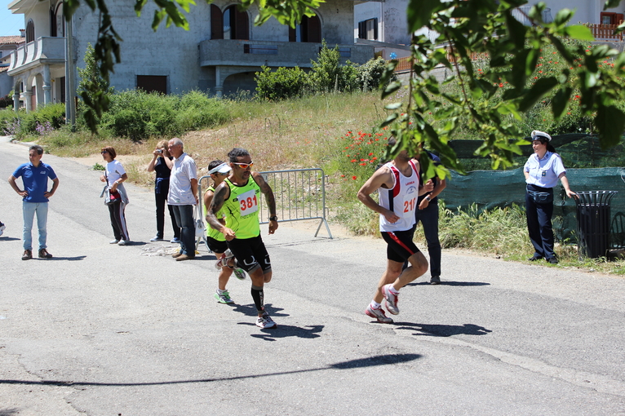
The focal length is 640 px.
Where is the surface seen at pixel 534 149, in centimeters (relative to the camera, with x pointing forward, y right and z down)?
(909, 315, -83)

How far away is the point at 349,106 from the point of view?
24.0 meters

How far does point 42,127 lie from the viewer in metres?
31.1

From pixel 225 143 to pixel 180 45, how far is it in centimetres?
1415

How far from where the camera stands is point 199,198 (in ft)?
34.8

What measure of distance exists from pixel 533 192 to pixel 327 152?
33.3 ft

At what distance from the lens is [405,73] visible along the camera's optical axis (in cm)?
3269

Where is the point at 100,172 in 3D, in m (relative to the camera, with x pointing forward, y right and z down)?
(21.99, -7.25, -1.21)

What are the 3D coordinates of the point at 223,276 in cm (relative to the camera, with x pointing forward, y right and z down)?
(753, -104, 80)

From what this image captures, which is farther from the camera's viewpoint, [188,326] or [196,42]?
[196,42]

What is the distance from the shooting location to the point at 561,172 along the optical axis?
8.89m

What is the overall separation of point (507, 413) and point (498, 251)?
613 centimetres

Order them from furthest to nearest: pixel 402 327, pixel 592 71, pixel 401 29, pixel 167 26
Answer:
pixel 401 29
pixel 402 327
pixel 167 26
pixel 592 71

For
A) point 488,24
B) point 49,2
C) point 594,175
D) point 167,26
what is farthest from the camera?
point 49,2

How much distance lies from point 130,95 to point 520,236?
880 inches

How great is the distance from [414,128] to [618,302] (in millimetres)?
5274

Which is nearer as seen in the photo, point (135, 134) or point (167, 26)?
point (167, 26)

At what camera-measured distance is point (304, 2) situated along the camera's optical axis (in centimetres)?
394

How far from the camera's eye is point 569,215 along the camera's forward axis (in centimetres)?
986

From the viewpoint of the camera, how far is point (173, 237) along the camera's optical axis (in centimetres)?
1188

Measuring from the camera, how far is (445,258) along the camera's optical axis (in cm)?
999

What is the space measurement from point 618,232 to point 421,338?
487 centimetres

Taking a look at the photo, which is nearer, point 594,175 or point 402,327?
point 402,327
